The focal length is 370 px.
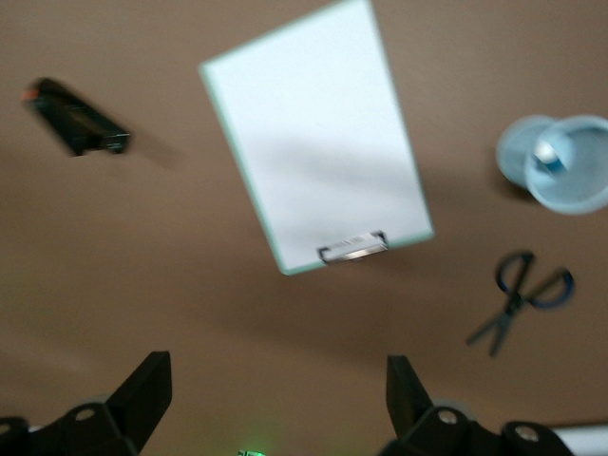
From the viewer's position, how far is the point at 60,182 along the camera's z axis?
569mm

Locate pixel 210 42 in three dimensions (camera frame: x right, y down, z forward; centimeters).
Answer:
(-12.3, -24.1, 47.0)

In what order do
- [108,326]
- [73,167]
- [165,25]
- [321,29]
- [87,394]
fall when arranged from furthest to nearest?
[87,394]
[108,326]
[73,167]
[165,25]
[321,29]

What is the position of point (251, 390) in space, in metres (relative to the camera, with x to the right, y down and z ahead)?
(-0.094, 0.276, 0.627)

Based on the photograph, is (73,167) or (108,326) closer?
(73,167)

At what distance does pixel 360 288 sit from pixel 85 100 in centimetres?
48.0

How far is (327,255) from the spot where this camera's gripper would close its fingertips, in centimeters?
36.4

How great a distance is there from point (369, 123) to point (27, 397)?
0.832 metres

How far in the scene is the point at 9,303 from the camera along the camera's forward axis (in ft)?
2.167

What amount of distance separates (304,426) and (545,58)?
2.096 feet

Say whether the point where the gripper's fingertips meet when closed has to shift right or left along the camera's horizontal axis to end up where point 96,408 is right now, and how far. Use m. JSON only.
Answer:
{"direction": "left", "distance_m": 0.053}

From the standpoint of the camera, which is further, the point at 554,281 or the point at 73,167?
the point at 73,167

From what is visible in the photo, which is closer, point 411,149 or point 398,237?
point 411,149

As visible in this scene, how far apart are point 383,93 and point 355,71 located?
0.043 meters

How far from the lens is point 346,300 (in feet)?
1.793

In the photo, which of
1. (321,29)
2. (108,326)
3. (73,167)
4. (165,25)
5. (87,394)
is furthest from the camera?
(87,394)

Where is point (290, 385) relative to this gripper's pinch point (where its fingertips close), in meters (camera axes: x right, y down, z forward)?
(-0.016, 0.199, 0.446)

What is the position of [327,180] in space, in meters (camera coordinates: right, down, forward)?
(0.028, -0.065, 0.496)

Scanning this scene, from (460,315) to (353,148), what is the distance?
0.282m

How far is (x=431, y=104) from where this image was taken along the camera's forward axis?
1.473 ft

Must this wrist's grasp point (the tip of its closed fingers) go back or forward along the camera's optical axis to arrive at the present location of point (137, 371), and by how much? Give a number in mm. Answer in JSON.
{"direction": "back", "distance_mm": 34}

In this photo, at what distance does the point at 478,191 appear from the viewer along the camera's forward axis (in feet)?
1.542

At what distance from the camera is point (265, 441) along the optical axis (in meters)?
0.656

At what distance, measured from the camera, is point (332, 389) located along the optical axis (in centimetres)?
59.8

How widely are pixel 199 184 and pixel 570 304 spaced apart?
0.540 meters

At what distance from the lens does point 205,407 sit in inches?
25.79

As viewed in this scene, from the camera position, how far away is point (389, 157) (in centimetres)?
47.3
